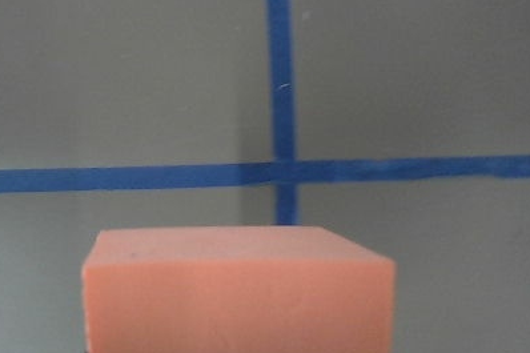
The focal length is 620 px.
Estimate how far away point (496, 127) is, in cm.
26.4
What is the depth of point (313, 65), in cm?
26.6
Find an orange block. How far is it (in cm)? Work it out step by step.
Pixel: (241, 337)
Opposite edges: (89, 351), (388, 351)
Size in pixels = 388 - 89 = 299 px
Actual size ≈ 5.9 cm
Depth = focal length · actual size / size in pixels = 620 · 5.9 / 299 = 12.2 cm
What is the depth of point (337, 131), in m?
0.27
